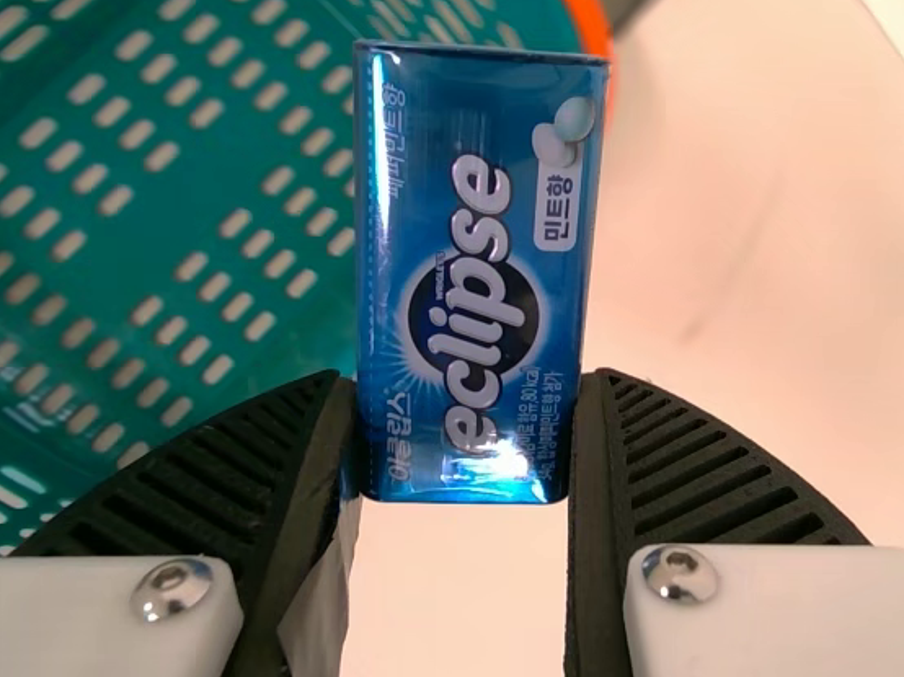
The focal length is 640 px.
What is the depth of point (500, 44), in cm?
29.9
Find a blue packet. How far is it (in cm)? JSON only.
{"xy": [478, 144], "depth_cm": 9.7}
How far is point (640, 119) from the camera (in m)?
0.307
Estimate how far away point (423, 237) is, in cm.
10.2
